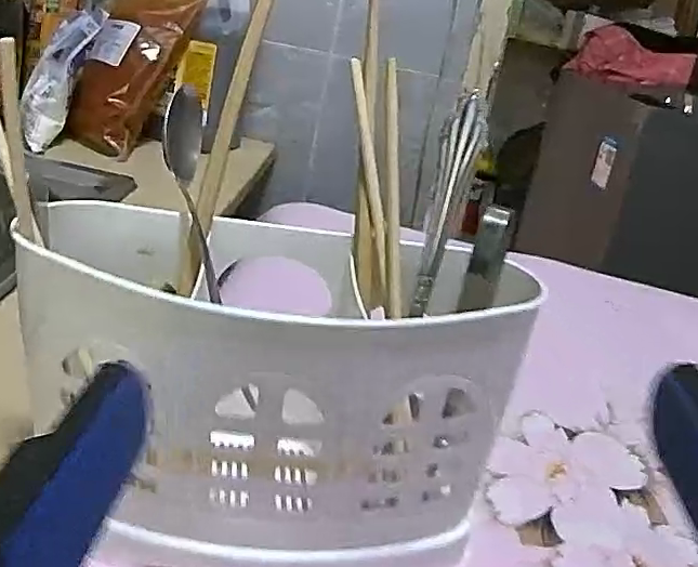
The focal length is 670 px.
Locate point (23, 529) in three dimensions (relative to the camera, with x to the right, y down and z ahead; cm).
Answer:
(-4.0, 3.2, 7.2)

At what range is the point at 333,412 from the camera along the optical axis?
0.688 feet

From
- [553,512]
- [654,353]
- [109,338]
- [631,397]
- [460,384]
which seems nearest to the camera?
[109,338]

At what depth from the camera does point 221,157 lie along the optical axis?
0.250 m

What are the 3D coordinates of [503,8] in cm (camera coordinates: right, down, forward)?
(18.3, -32.5, 72.7)

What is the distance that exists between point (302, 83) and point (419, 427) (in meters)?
0.625

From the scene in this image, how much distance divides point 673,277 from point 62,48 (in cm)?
116.1

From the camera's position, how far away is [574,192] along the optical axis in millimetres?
1380

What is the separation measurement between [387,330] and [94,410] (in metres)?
0.114

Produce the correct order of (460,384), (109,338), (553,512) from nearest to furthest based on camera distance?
(109,338)
(460,384)
(553,512)

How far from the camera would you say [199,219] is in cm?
24.6

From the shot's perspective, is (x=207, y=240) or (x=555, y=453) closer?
(x=207, y=240)

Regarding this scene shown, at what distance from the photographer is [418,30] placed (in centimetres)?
73.8

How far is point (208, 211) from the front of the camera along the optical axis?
9.77 inches

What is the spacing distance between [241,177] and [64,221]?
1.465ft

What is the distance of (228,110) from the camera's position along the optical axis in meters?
0.252

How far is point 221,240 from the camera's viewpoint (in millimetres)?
259

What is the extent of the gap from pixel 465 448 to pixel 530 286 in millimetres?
64

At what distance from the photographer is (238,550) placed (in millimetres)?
234

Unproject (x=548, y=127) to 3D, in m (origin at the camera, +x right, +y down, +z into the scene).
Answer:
(0.490, -0.379, 1.552)

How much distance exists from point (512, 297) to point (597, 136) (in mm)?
1161

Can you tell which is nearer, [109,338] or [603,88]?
[109,338]

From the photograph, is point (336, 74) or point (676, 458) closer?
point (676, 458)
